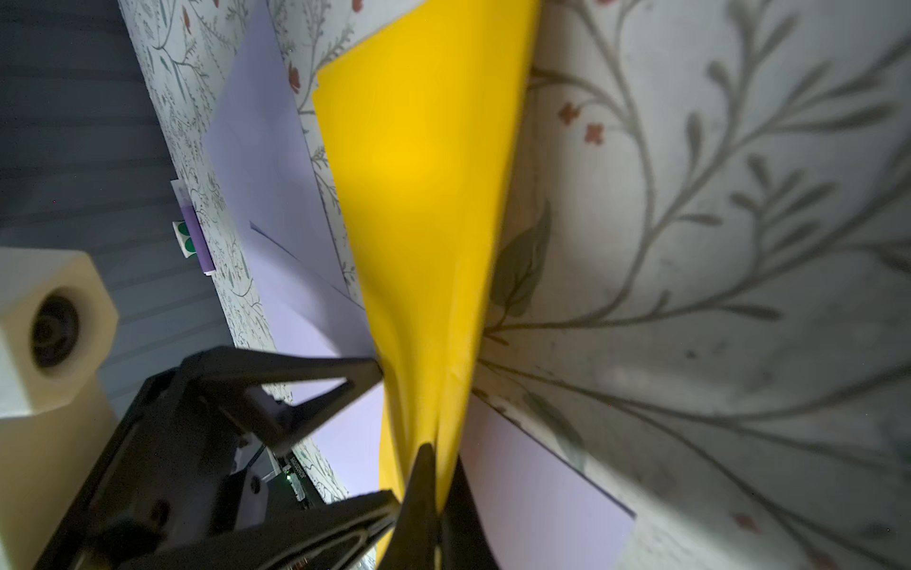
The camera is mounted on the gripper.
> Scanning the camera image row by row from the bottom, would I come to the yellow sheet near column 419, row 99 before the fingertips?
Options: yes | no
no
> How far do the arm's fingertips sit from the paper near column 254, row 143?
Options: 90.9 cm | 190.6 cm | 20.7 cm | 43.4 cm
20.7 cm
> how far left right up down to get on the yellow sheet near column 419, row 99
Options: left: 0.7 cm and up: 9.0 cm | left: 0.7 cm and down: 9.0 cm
left: 0.7 cm and up: 9.0 cm
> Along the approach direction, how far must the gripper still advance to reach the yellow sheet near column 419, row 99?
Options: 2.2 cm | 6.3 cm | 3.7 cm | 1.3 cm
3.7 cm
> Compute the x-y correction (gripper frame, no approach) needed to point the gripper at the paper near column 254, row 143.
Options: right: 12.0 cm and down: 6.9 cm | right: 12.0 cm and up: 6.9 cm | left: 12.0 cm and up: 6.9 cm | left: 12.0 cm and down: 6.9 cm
left: 12.0 cm and up: 6.9 cm
